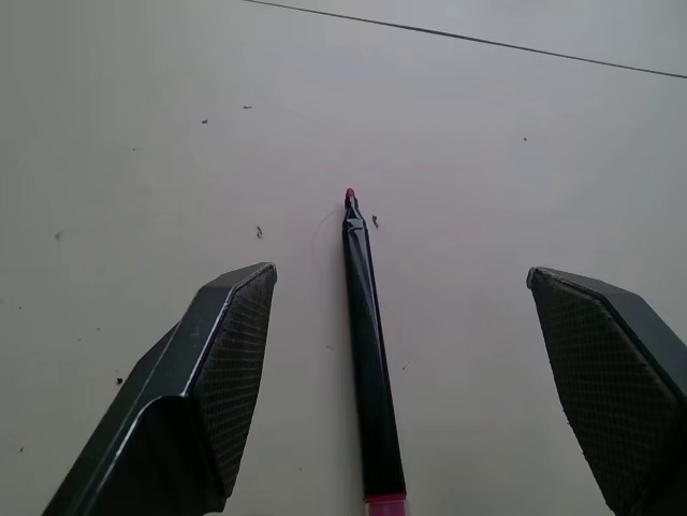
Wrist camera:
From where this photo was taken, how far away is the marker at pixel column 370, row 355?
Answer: 12.7 cm.
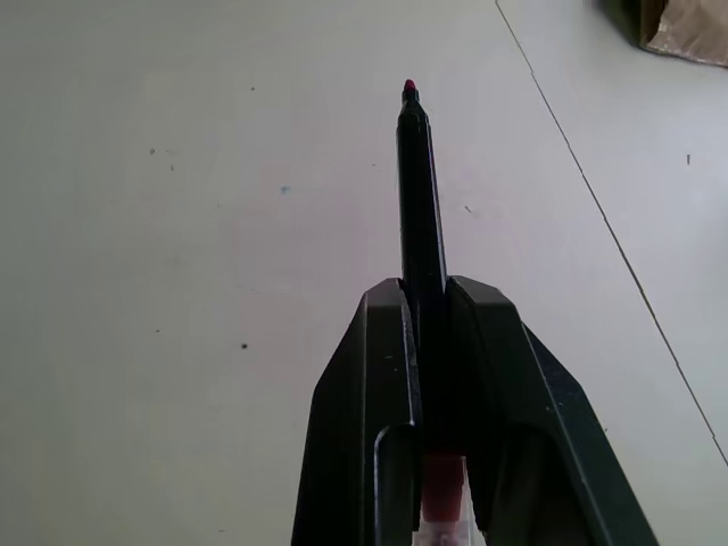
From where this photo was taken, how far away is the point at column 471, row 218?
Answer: 23.5 cm.
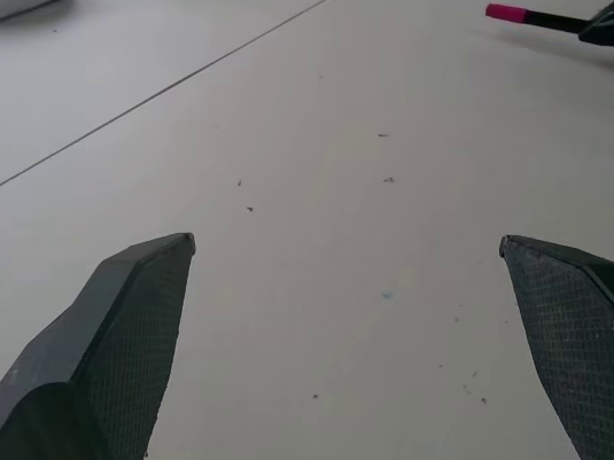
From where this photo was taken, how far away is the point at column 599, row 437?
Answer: 7.1 cm.
